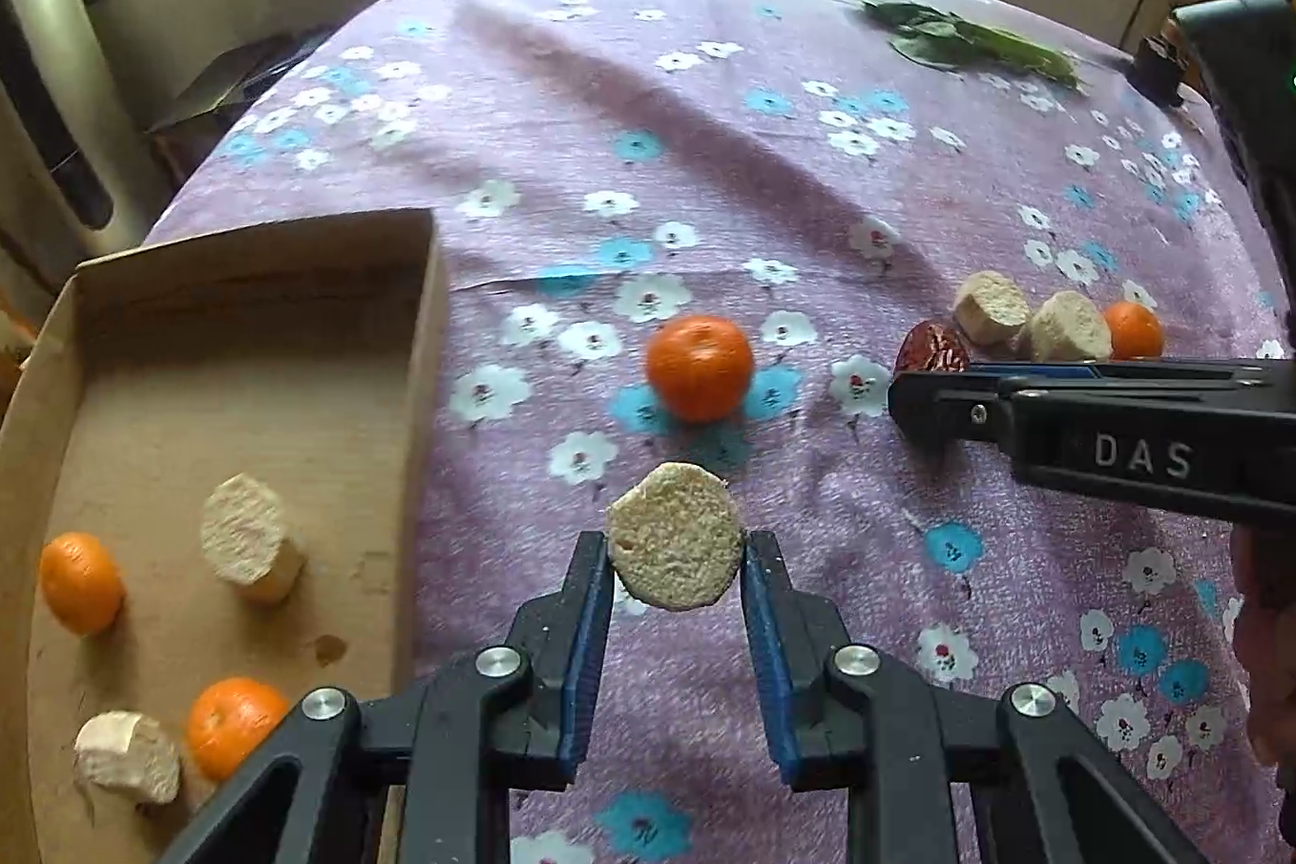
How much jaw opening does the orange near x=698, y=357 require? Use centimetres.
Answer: 3.3 cm
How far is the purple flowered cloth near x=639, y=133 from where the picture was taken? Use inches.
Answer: That's 10.5 in.
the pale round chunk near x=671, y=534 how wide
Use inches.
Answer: Just about 1.1 in.
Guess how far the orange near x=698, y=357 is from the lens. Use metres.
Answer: It's 0.174 m away.
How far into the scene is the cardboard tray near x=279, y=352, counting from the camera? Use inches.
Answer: 7.4 in from the camera.
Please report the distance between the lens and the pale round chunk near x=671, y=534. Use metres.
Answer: Estimated at 0.113 m.
